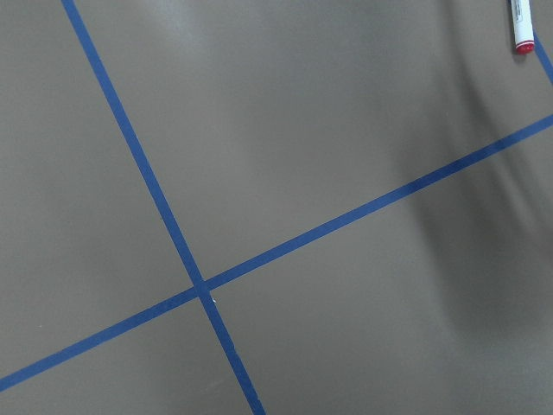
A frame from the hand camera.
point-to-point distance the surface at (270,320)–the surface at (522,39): 36.1 cm
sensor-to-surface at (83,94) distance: 36.4 cm
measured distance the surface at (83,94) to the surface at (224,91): 12.7 cm
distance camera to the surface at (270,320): 36.6 cm
